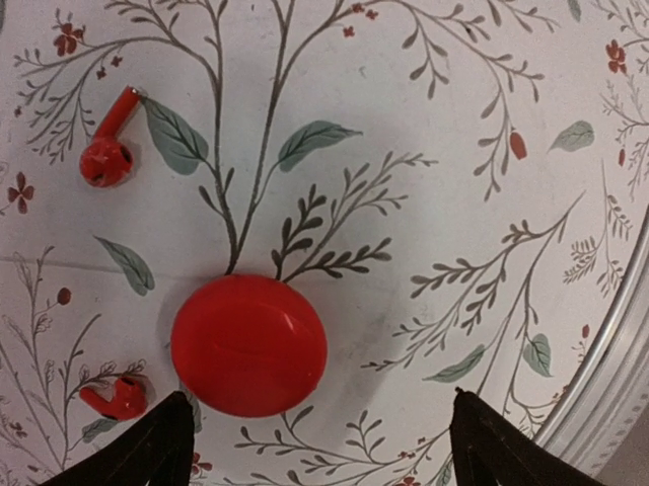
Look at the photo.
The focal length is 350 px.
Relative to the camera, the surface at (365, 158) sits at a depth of 4.2 in.
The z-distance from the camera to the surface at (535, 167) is 4.5 in.
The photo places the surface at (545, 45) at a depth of 4.1 in.
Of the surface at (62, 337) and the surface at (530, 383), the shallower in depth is the surface at (62, 337).
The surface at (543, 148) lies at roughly 4.4 in from the camera.
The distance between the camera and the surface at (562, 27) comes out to 4.0 in.
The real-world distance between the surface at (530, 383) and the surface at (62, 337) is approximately 8.2 in.
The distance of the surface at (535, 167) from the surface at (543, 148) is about 0.3 in.
